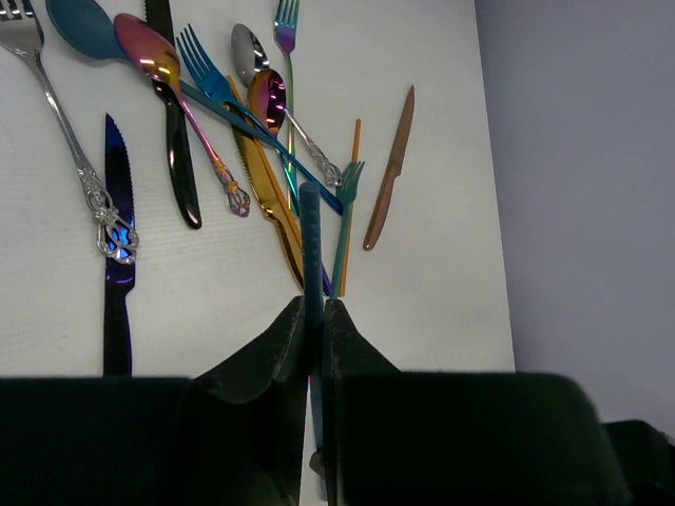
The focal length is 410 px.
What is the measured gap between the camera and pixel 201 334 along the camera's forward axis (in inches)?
12.39

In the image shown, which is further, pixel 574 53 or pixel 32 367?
pixel 574 53

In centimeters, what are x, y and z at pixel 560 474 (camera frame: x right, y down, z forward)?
(1.6, 1.5, 2.9)

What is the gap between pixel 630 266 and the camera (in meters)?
0.57

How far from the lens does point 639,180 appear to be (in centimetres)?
54.5

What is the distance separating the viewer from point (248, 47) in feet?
1.06

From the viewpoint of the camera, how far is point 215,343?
1.056 ft

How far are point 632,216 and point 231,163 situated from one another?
0.54 meters

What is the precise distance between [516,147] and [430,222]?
0.842 ft

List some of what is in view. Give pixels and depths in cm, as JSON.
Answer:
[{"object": "silver fork", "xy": [65, 132], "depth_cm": 25.4}, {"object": "blue chopstick", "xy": [310, 227], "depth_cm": 11.1}, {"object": "blue fork", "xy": [200, 58], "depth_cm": 30.8}, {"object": "desk", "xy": [434, 295], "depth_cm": 51.6}, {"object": "pink spoon", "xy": [143, 46], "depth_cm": 27.8}, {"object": "black knife", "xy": [178, 158], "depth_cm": 30.0}]

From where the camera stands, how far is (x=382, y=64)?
45.9 centimetres

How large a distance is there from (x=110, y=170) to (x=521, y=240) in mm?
611

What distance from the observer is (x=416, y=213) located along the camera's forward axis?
1.623 feet

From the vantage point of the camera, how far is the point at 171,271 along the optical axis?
30.0cm

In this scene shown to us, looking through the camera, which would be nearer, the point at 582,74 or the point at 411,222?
the point at 411,222

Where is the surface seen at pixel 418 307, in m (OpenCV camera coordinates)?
(0.102, 0.057, 0.494)

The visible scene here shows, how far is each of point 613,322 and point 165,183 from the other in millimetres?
632

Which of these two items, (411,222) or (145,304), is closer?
(145,304)
